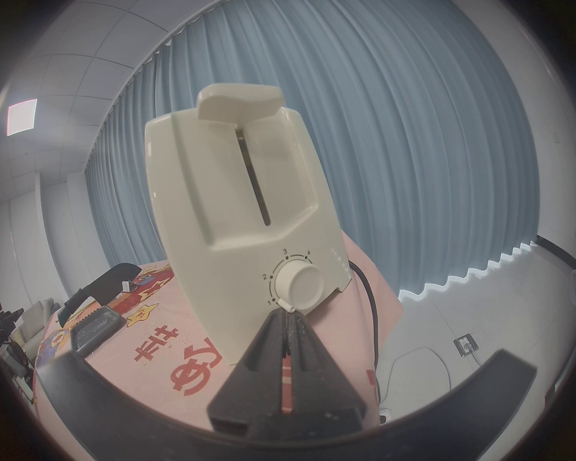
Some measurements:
The lever at (239, 103) or the spot at pixel (178, 295): which one is farther away from the camera? Answer in a sentence.
=> Of the lever at (239, 103) and the spot at pixel (178, 295), the one with the larger depth is the spot at pixel (178, 295).
Depth order question: does the spot at pixel (199, 245) come after the spot at pixel (298, 238) going away from the camera? Return a boolean.
=> False
Of the spot at pixel (223, 294) and the spot at pixel (297, 195), is the latter farther from the camera? Return a boolean.
=> True
